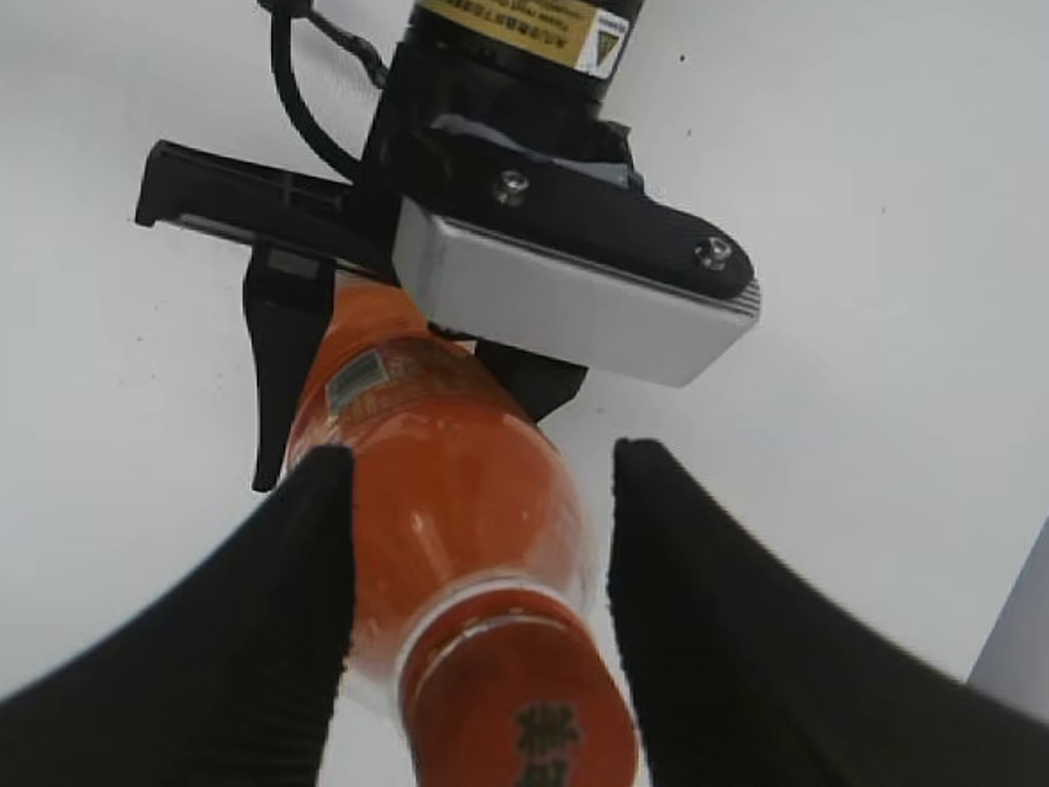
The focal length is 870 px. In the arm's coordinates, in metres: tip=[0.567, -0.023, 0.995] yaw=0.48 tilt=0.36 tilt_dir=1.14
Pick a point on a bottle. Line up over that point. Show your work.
Bottle: pixel (471, 639)
Spot straight below the gripper: (452, 458)
Error right in the image ≈ -0.007 m (measured parallel to the ground, though from here the point appears right of the landing spot)
Error up in the image ≈ -0.010 m
Image right, in the arm's axes = (cos(yaw), sin(yaw)) = (cos(0.48), sin(0.48)) = (0.887, 0.462)
Image up, in the arm's axes = (-sin(yaw), cos(yaw)) = (-0.462, 0.887)
Move = error right · image right + error up · image up = -0.007 · (0.887, 0.462) + (-0.010) · (-0.462, 0.887) = (-0.002, -0.012) m
Goal = tip + move = (0.567, -0.023) + (-0.002, -0.012) = (0.565, -0.035) m
Distance to move = √((-0.002)² + (-0.012)²) = 0.012 m
Lined up already (within 0.02 m)? 0.012 < 0.02, so yes
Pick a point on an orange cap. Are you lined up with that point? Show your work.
Orange cap: pixel (516, 702)
Spot straight below the gripper: (452, 458)
Error right in the image ≈ -0.004 m
Error up in the image ≈ -0.014 m
Image right, in the arm's axes = (cos(yaw), sin(yaw)) = (cos(0.48), sin(0.48)) = (0.887, 0.462)
Image up, in the arm's axes = (-sin(yaw), cos(yaw)) = (-0.462, 0.887)
Move = error right · image right + error up · image up = -0.004 · (0.887, 0.462) + (-0.014) · (-0.462, 0.887) = (0.003, -0.014) m
Goal = tip + move = (0.567, -0.023) + (0.003, -0.014) = (0.570, -0.037) m
Distance to move = √(0.003² + (-0.014)²) = 0.014 m
Lined up (within 0.02 m)? 0.014 < 0.02, so yes
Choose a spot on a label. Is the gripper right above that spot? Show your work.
Label: pixel (523, 15)
Spot straight below the gripper: (452, 458)
Error right in the image ≈ 0.034 m
Error up in the image ≈ 0.077 m
Image right, in the arm's axes = (cos(yaw), sin(yaw)) = (cos(0.48), sin(0.48)) = (0.887, 0.462)
Image up, in the arm's axes = (-sin(yaw), cos(yaw)) = (-0.462, 0.887)
Move = error right · image right + error up · image up = 0.034 · (0.887, 0.462) + 0.077 · (-0.462, 0.887) = (-0.005, 0.084) m
Goal = tip + move = (0.567, -0.023) + (-0.005, 0.084) = (0.562, 0.061) m
Distance to move = √((-0.005)² + 0.084²) = 0.084 m
Lined up (within 0.02 m)? 0.084 ≥ 0.02, so no
